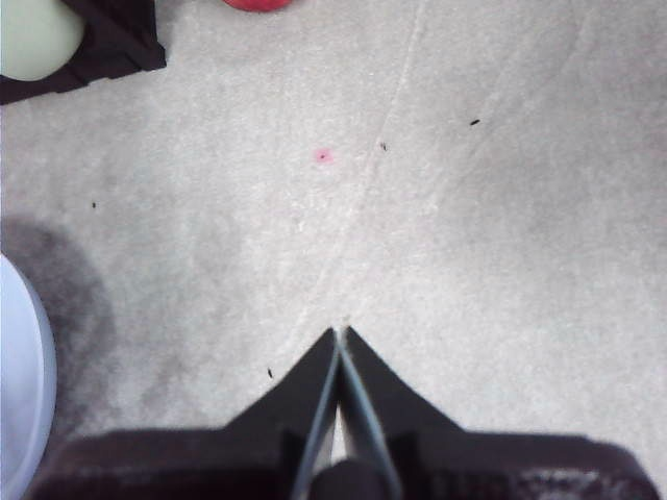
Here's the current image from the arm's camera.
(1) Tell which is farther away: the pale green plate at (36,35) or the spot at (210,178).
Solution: spot at (210,178)
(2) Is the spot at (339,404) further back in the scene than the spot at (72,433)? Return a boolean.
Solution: False
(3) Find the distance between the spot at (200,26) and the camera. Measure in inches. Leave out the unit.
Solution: 12.4
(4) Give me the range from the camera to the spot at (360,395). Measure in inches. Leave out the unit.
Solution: 3.7
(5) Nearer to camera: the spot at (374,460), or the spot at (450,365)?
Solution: spot at (374,460)
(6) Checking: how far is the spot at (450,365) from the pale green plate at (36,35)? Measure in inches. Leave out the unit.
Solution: 11.0
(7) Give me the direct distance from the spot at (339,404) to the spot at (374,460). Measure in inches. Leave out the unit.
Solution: 1.5
